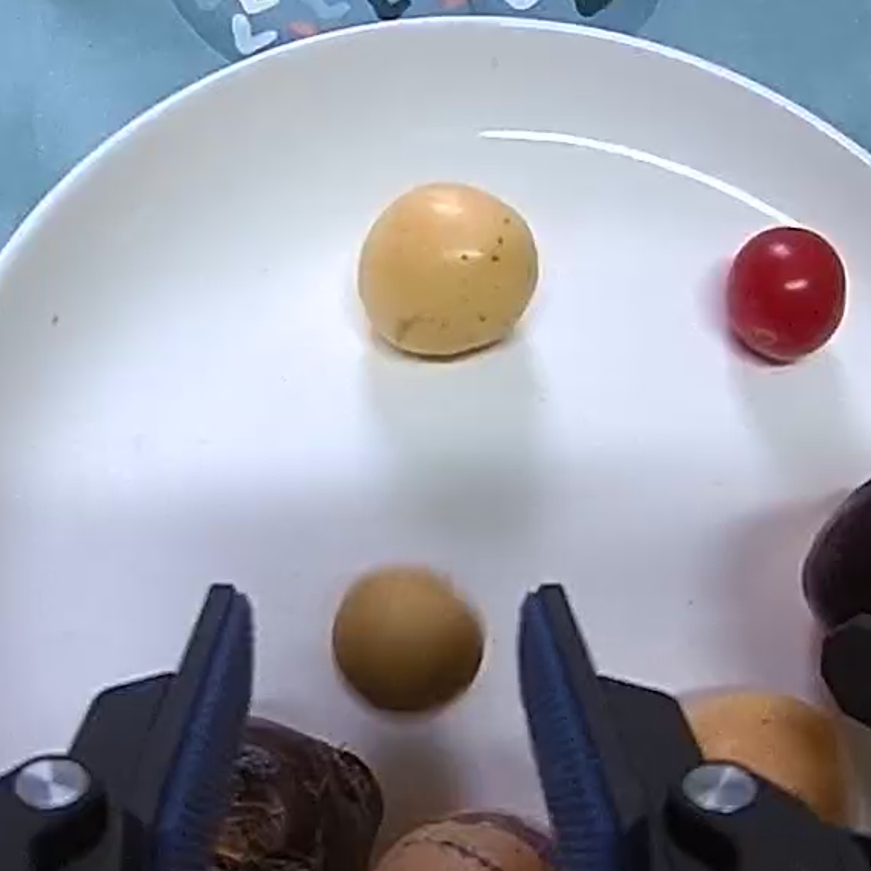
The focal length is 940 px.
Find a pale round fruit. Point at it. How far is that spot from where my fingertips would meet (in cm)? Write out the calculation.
Where the fingertips would meet: pixel (378, 614), depth ≈ 13.1 cm
Pale round fruit: pixel (443, 278), depth ≈ 19.2 cm
Ahead = object depth - fingertip depth = 19.2 - 13.1 = 6.1 cm
Right of the fingertips ≈ 1.3 cm
Down from the fingertips ≈ -5.3 cm
Total distance = √(ahead² + right² + down²) = √(6.1² + 1.3² + (-5.3)²) = 8.2 cm
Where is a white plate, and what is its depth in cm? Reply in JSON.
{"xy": [164, 402], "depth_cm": 20.3}
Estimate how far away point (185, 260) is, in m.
0.212
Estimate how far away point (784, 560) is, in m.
0.195
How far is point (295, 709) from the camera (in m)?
0.175
